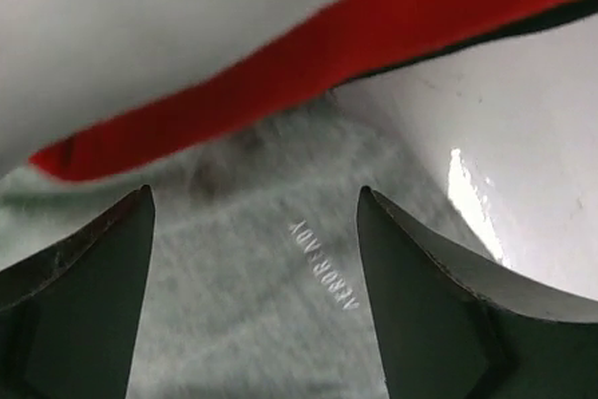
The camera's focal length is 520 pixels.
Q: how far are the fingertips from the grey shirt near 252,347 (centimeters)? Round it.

approximately 7 centimeters

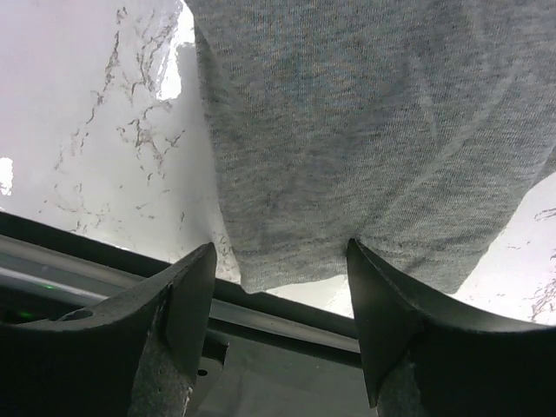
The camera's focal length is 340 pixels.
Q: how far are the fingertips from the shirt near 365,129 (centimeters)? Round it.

approximately 6 centimeters

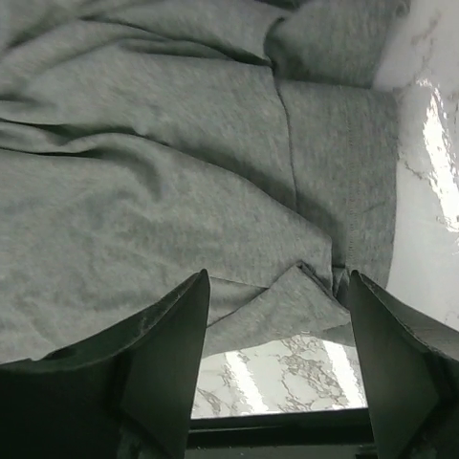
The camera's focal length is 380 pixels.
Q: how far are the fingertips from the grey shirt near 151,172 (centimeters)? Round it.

approximately 13 centimeters

